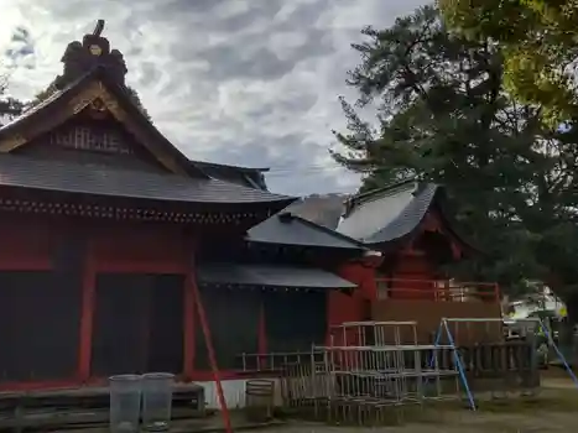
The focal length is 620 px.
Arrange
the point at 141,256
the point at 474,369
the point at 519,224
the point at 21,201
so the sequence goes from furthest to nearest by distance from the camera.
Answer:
the point at 519,224
the point at 474,369
the point at 141,256
the point at 21,201

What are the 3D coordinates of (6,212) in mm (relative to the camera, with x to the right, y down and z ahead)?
(-4739, -72, 10134)

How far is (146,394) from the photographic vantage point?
9.66m

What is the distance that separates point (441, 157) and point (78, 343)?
17761mm

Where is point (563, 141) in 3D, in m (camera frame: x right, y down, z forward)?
(11.46, -3.13, 26.76)

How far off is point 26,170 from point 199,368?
5045 mm

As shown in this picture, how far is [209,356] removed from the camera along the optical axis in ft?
36.5

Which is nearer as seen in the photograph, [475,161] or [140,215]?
[140,215]

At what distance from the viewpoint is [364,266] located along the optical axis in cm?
1536

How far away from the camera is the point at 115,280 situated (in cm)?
1122

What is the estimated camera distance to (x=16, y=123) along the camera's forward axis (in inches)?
439

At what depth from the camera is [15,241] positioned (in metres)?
10.4

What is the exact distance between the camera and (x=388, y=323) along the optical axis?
12016 millimetres

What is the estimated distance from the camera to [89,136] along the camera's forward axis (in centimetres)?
1219

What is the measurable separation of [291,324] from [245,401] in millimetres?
2004

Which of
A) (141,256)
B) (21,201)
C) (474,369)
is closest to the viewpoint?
(21,201)

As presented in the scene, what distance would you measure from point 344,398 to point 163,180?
5.41m

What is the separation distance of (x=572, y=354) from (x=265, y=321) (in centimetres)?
1712

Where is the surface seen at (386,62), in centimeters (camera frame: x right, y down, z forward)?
(425, -674, 2746)

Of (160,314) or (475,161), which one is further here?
(475,161)

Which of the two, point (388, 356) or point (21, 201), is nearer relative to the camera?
point (21, 201)

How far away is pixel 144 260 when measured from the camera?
11434mm

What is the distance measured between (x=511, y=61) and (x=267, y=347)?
8.09 m
